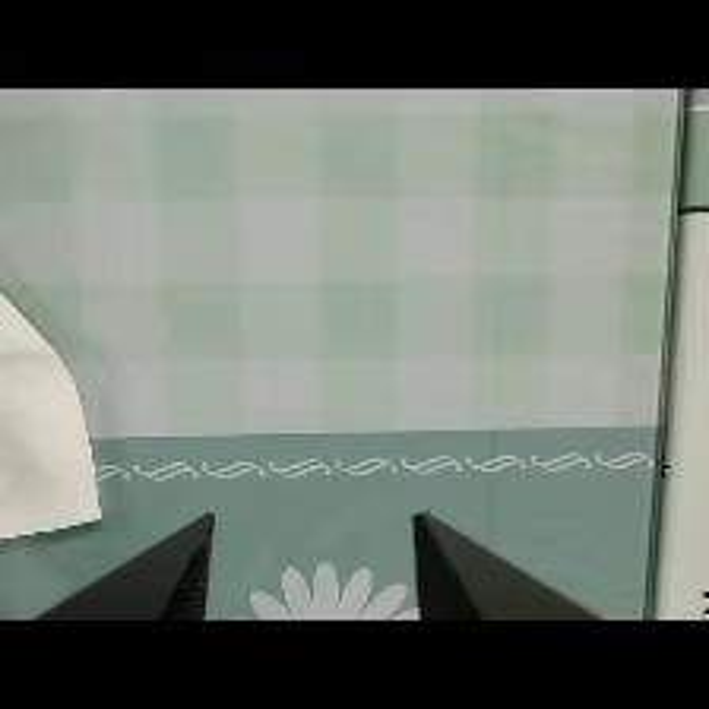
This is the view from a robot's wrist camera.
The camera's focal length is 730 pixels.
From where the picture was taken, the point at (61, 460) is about 38 cm away.
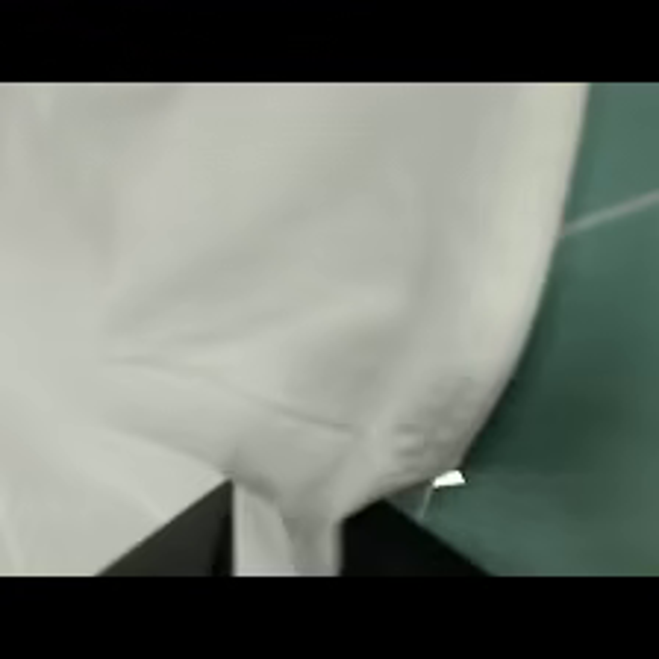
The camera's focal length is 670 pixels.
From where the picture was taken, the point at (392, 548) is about 14 cm away.
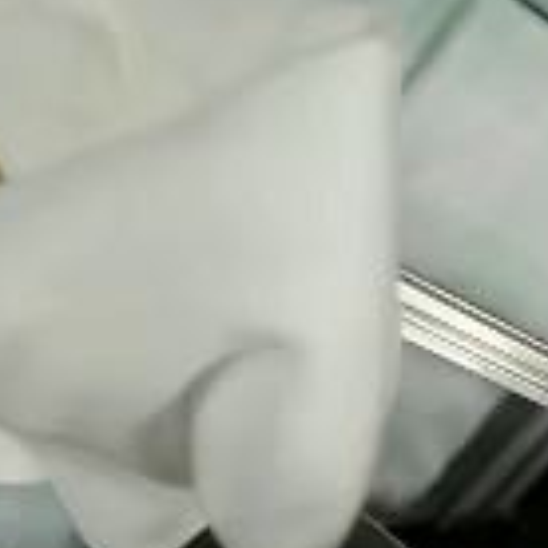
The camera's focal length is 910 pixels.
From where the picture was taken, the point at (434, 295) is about 40 cm away.
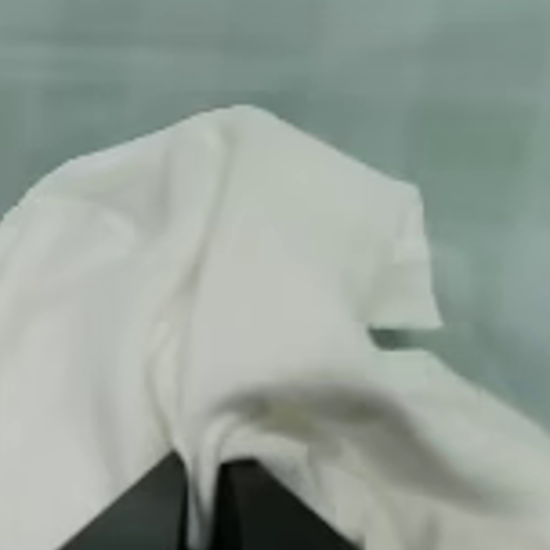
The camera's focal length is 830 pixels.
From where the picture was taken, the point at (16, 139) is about 35 cm away.
